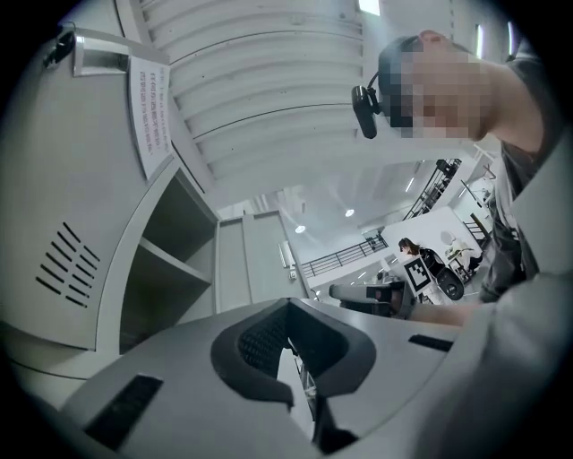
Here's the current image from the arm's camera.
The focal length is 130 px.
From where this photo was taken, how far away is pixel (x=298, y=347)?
around 3.4 inches
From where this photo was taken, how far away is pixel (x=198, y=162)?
around 43.0 inches
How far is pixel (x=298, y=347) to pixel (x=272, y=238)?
around 15.2 inches
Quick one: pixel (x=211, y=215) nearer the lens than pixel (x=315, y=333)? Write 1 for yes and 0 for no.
0
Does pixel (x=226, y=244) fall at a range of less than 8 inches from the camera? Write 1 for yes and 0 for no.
0
